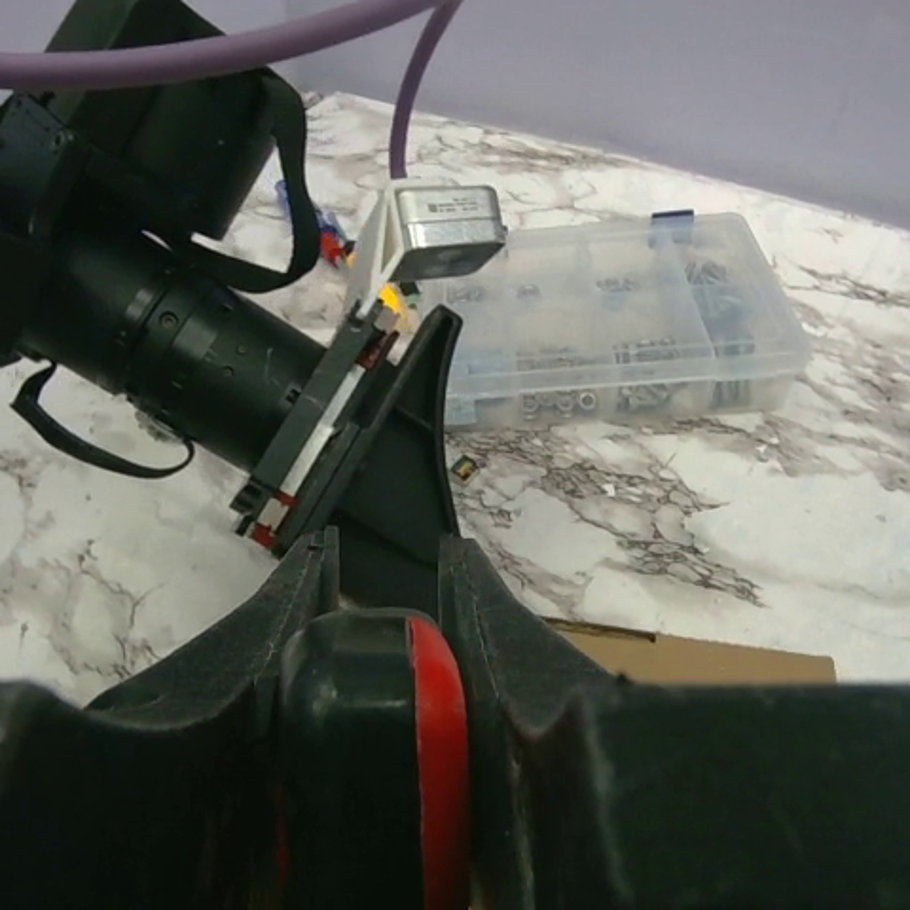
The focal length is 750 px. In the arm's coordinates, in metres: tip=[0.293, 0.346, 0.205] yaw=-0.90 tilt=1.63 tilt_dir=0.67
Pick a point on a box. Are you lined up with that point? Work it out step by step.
Box: pixel (639, 321)
Spot straight below the gripper: (460, 844)
Gap right in the image ≈ 0.112 m
Gap up in the image ≈ 0.253 m
Image right, in the arm's axes = (cos(yaw), sin(yaw)) = (cos(-0.90), sin(-0.90)) = (0.622, -0.783)
Image up, in the arm's axes = (-sin(yaw), cos(yaw)) = (0.783, 0.622)
Move = gap right · image right + gap up · image up = 0.112 · (0.622, -0.783) + 0.253 · (0.783, 0.622) = (0.268, 0.070) m
New position = tip + move = (0.293, 0.346) + (0.268, 0.070) = (0.561, 0.416) m
Length of the move = √(0.268² + 0.070²) = 0.277 m
Lined up (within 0.02 m)? 0.277 ≥ 0.02, so no
